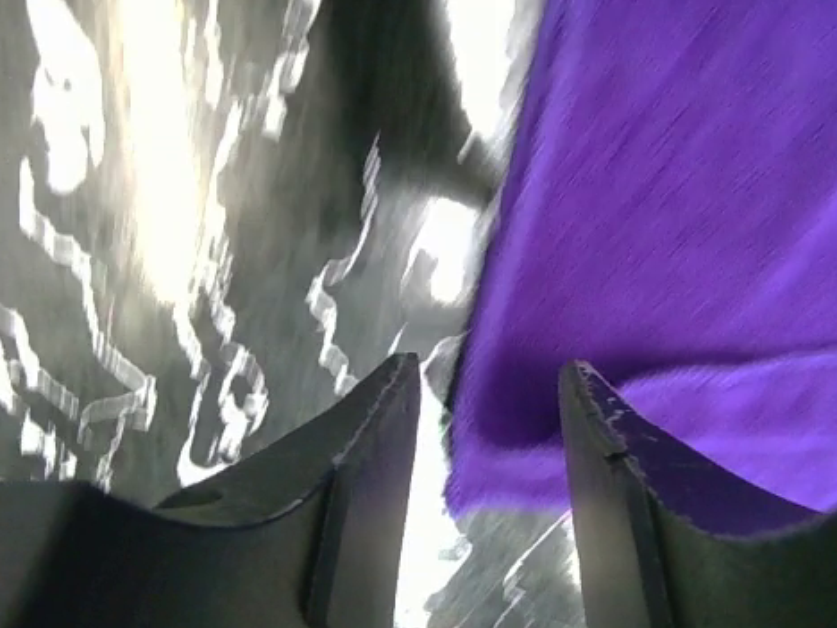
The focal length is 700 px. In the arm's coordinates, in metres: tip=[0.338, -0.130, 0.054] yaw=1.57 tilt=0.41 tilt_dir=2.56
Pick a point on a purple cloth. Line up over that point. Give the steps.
Purple cloth: pixel (787, 190)
Going straight down, the gripper lands at: (453, 276)
Error right in the picture ≈ 0.093 m
Error up in the picture ≈ 0.019 m
Picture right, in the arm's axes = (cos(yaw), sin(yaw)) = (cos(1.57), sin(1.57)) = (0.001, 1.000)
Picture up, in the arm's axes = (-sin(yaw), cos(yaw)) = (-1.000, 0.001)
Move = error right × picture right + error up × picture up = 0.093 × (0.001, 1.000) + 0.019 × (-1.000, 0.001) = (-0.019, 0.093) m
Target = tip + move = (0.338, -0.130) + (-0.019, 0.093) = (0.319, -0.037) m
Length of the move = √((-0.019)² + 0.093²) = 0.095 m
Lined up already (within 0.02 m)? 0.095 ≥ 0.02, so no
